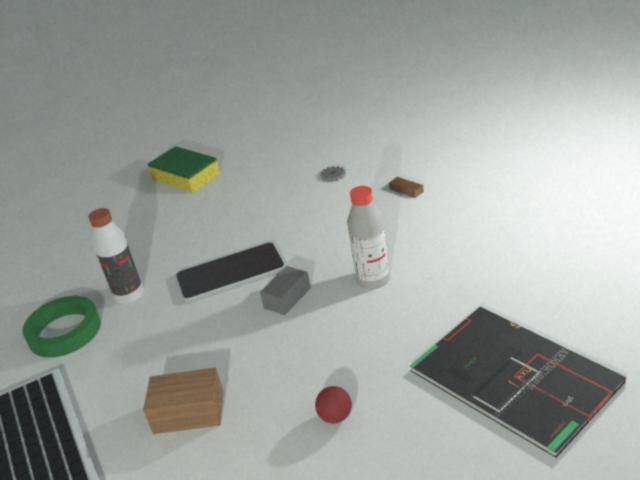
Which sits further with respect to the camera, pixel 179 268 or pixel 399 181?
pixel 399 181

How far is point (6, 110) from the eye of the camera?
5.993ft

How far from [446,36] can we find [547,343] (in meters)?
1.050

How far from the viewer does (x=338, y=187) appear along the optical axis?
1318mm

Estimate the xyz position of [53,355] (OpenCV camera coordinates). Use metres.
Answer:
(-0.367, 0.159, 1.061)

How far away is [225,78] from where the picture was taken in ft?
5.862

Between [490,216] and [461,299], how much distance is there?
0.200 meters

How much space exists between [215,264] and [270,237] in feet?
0.342

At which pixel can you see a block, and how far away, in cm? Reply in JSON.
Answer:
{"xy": [285, 290], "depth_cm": 105.6}

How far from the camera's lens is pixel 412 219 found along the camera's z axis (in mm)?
1207

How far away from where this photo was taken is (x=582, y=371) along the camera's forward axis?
88.9 centimetres

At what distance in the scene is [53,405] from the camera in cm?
96.2

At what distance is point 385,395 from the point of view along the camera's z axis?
91.6 centimetres

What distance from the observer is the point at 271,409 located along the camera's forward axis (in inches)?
36.42

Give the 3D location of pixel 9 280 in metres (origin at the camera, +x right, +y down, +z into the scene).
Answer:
(-0.498, 0.065, 1.235)

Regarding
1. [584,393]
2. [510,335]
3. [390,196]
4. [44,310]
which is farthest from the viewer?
[390,196]

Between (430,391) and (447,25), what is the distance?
1.181 metres

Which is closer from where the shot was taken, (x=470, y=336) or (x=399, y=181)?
(x=470, y=336)
